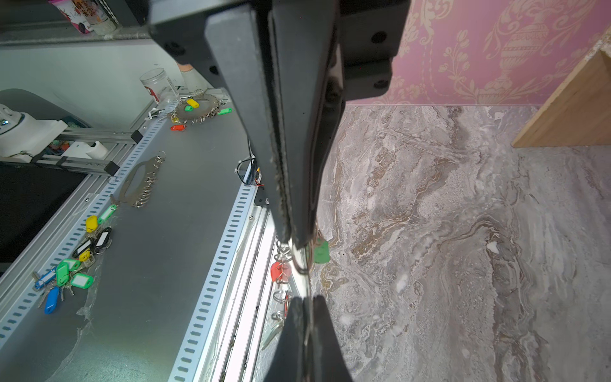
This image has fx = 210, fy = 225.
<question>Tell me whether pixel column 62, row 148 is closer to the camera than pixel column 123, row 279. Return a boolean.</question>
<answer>false</answer>
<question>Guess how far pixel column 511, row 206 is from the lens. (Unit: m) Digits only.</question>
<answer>0.422</answer>
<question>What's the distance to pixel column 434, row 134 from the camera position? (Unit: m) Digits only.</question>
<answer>0.545</answer>
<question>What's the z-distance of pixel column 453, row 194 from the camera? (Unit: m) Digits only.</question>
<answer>0.450</answer>
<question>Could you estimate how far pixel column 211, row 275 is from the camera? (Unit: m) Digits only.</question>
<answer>0.412</answer>
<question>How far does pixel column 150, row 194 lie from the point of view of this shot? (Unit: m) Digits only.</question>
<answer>0.534</answer>
